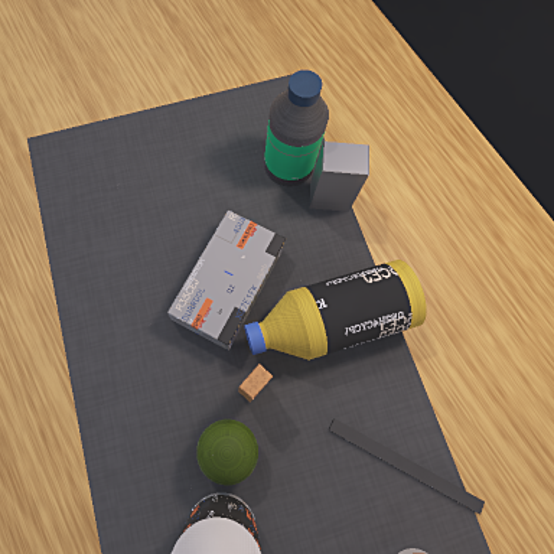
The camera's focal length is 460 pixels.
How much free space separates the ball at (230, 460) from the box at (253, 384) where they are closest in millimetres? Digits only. 21
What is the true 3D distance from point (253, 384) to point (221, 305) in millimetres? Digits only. 95
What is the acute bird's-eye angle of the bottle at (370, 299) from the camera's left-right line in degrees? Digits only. 18
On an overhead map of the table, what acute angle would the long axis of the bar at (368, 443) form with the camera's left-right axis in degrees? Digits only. 27
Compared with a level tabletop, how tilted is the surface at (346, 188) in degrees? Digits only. 90
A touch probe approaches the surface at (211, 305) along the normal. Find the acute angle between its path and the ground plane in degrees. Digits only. 90
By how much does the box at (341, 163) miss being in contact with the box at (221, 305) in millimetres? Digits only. 60
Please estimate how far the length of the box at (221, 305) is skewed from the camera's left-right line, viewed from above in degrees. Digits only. 63
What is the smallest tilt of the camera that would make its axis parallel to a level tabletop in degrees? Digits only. 72
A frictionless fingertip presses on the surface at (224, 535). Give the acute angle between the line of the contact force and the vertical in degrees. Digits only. 62
